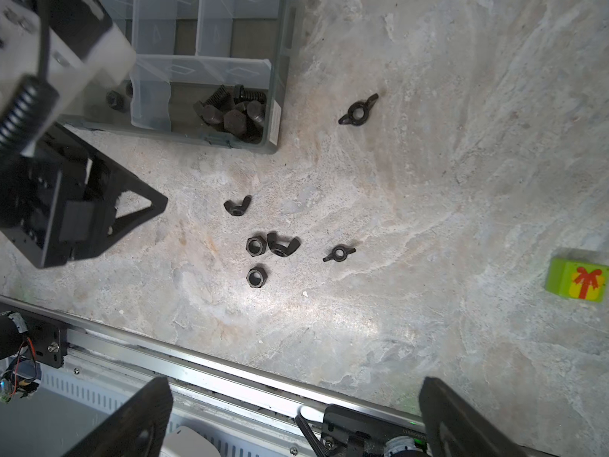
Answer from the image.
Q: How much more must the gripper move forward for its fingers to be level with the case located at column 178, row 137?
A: around 23.2 cm
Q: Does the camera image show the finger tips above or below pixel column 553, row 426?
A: above
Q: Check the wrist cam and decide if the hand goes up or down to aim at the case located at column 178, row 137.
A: up
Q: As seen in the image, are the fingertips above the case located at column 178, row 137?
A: no
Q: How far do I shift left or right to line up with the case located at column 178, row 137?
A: left 13.1 cm
